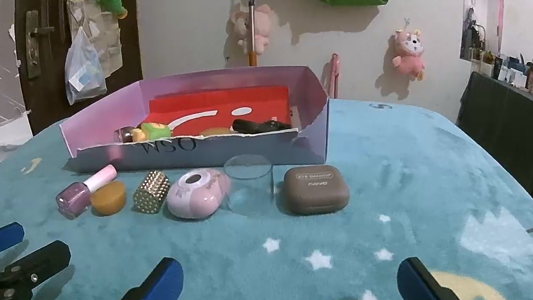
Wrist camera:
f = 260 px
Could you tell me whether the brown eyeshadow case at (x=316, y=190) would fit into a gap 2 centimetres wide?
Nope.
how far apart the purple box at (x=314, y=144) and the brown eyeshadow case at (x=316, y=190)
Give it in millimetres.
About 67 millimetres.
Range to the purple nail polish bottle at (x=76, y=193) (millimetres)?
About 191 millimetres.
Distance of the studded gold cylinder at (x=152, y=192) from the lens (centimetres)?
About 19.1 centimetres.
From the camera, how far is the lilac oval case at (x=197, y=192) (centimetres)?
About 18.5 centimetres.
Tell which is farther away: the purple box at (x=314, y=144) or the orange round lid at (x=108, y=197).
The purple box.
